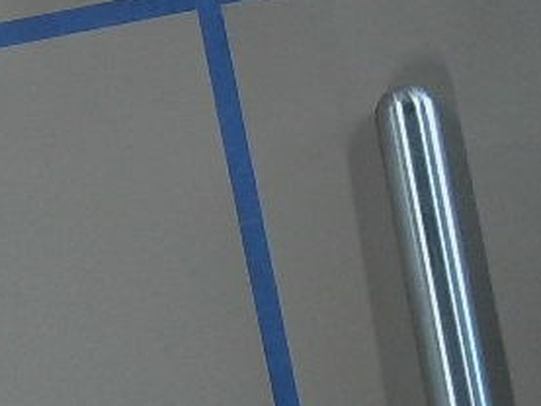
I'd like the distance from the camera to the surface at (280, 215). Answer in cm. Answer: Its depth is about 36.6cm.
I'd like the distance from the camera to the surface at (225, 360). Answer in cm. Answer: Its depth is about 36.6cm.
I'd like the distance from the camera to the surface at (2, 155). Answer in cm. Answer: Its depth is about 35.9cm.
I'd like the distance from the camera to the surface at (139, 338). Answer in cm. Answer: Its depth is about 36.4cm.
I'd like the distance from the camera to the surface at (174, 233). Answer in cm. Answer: Its depth is about 36.4cm.
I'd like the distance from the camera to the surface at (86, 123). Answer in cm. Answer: Its depth is about 36.1cm.
